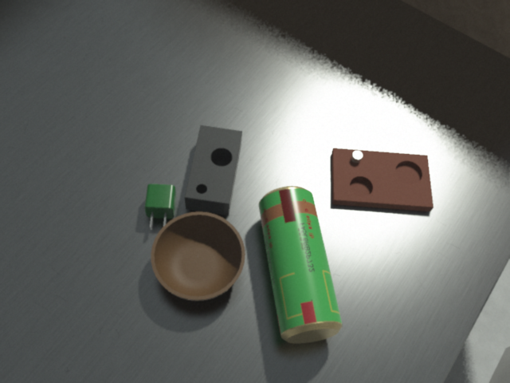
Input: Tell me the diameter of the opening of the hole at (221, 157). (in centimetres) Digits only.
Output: 2.2
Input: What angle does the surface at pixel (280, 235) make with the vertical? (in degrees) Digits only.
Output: 56
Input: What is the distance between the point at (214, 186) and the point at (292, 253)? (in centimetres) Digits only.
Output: 10.8
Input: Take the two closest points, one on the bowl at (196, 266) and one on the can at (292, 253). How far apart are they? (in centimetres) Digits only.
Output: 2.0
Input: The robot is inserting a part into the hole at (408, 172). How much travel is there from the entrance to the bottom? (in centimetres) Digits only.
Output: 0.6
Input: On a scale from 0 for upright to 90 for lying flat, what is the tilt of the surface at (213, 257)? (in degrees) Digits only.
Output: 90
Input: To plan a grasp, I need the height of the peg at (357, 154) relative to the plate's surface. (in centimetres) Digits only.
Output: 0.8
